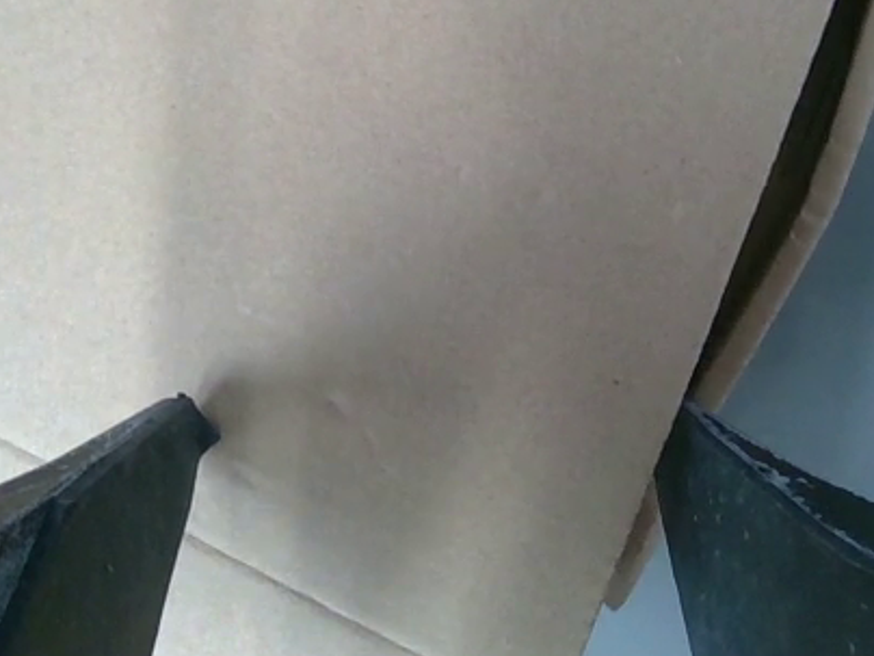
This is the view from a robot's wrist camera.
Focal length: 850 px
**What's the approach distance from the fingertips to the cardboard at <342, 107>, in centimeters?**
2.7 cm

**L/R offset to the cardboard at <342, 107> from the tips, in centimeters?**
1.2 cm to the left

